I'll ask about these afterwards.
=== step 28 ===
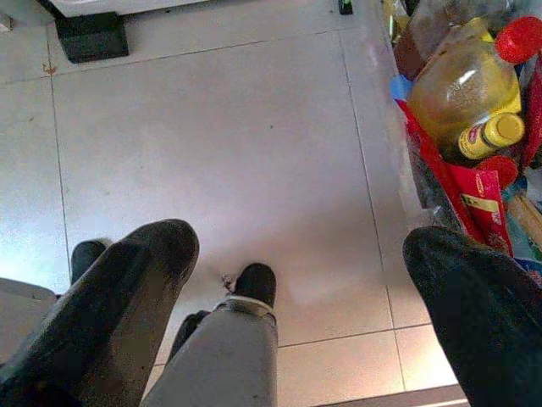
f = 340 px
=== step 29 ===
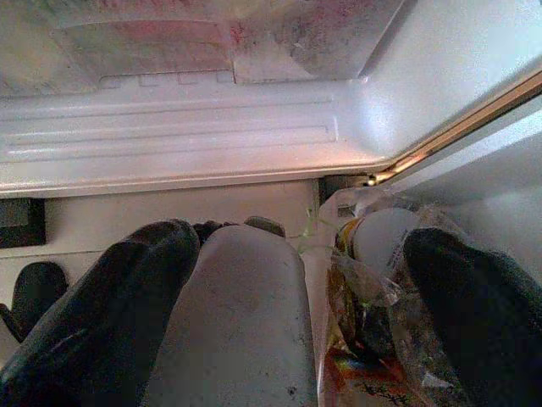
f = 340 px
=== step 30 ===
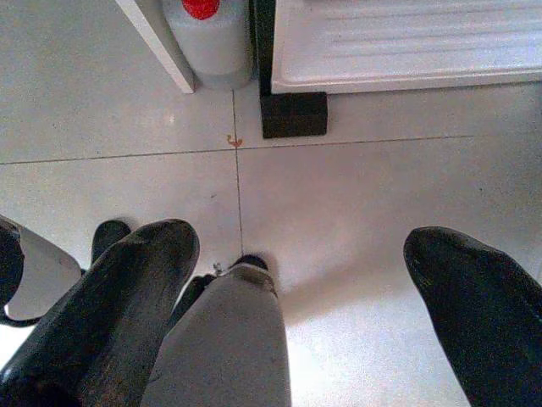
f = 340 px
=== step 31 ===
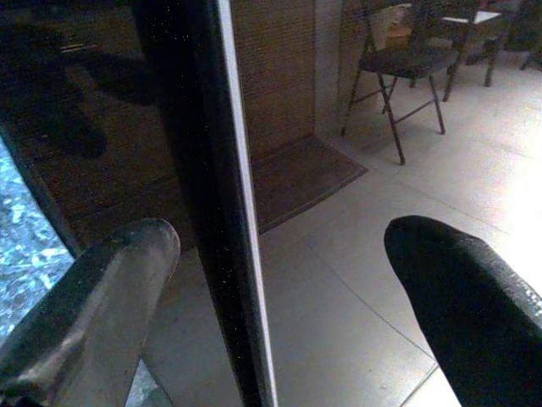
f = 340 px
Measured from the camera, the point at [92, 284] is 6.5 cm away.
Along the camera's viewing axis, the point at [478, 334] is 6.6 cm out.
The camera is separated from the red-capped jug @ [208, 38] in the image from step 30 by 45.0 cm.
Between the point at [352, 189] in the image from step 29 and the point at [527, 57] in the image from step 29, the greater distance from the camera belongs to the point at [352, 189] in the image from step 29.
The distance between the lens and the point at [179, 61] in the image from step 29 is 40.7 cm.
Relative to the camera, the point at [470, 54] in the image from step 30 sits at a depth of 53.4 cm.
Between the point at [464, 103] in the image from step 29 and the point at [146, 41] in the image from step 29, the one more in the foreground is the point at [464, 103] in the image from step 29.
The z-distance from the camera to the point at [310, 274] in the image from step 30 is 61.6 cm.
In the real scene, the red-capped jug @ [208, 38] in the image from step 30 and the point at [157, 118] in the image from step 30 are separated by 21.9 cm, point to point.
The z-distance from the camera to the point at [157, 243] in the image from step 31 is 8.5 cm.
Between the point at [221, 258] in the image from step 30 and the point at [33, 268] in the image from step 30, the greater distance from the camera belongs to the point at [221, 258] in the image from step 30.
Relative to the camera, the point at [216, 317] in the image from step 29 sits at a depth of 11.3 cm.
